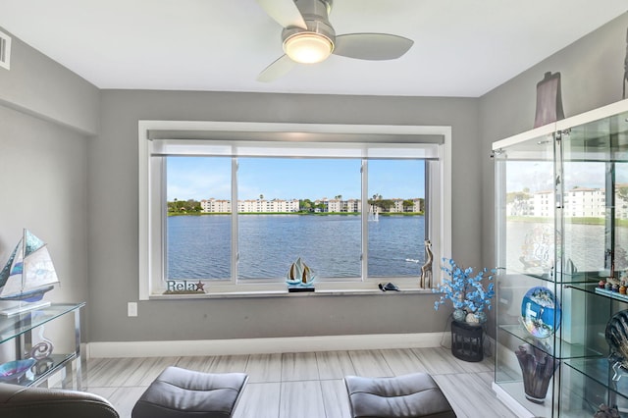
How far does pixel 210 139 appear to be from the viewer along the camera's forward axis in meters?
2.97

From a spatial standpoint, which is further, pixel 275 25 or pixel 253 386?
pixel 253 386

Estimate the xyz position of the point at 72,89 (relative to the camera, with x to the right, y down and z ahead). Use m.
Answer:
(-1.94, -0.96, 2.55)

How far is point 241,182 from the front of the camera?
10.4 feet

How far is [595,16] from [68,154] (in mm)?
3851

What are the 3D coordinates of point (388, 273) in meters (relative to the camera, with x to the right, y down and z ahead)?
(0.77, 0.67, 3.29)

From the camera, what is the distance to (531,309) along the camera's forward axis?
2.14 metres

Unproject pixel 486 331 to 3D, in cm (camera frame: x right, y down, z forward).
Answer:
(165, 117, 304)

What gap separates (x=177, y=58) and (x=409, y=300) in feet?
9.58

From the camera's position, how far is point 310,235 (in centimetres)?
328

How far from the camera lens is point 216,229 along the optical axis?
3.15 meters

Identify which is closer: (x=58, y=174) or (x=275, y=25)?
(x=275, y=25)

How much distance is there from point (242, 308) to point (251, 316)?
0.11m

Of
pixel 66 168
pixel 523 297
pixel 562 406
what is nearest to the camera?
pixel 562 406

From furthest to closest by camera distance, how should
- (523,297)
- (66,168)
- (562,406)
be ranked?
(66,168)
(523,297)
(562,406)

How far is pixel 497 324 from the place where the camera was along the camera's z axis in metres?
2.46

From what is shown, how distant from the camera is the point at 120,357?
2.91 meters

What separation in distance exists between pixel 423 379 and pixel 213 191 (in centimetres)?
239

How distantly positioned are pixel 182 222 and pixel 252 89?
4.76 feet

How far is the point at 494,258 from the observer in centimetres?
296

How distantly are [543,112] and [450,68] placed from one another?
2.50 feet

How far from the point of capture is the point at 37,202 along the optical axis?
2.38 meters
